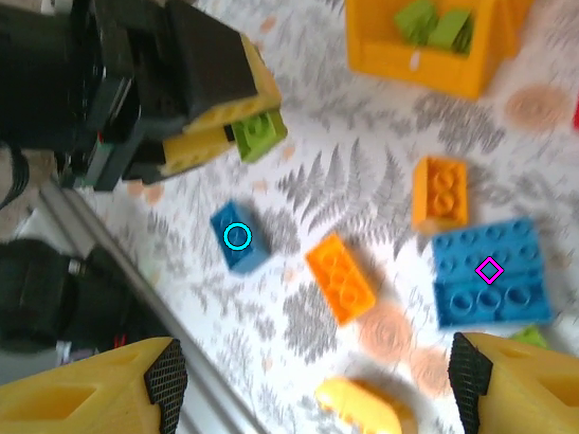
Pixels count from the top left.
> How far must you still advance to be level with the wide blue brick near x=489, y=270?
14.0 cm
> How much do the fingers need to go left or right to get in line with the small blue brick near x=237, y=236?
left 6.6 cm
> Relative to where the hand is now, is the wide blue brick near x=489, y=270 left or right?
right
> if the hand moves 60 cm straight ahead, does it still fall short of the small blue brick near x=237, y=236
no
